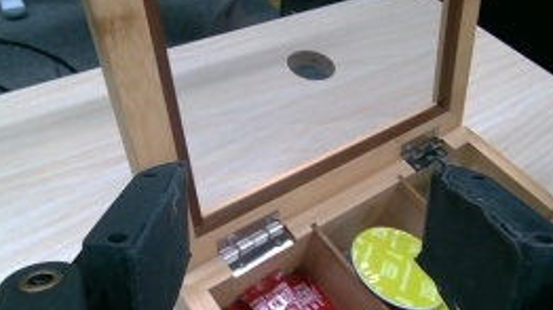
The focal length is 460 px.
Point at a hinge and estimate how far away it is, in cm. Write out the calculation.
Position in the image: (262, 239)
Edge pixels: (224, 261), (284, 225)
Apparent size = √((284 - 224)² + (261 - 225)²) = 70 px
Physical size ≈ 3.8 cm
Depth = focal length × physical size / apparent size = 460 × 3.8 / 70 = 25.0 cm
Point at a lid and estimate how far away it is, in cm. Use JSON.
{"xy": [296, 93], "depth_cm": 23.7}
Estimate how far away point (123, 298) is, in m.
0.07
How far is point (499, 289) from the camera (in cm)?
7.6
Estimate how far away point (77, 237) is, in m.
0.31
